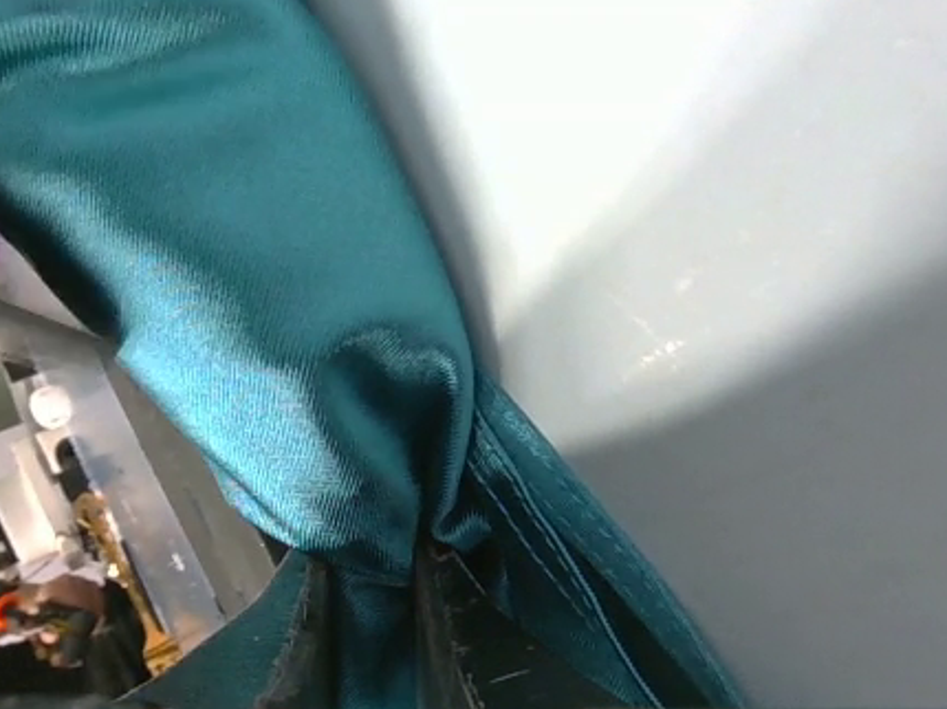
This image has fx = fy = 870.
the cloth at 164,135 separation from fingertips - 7 centimeters
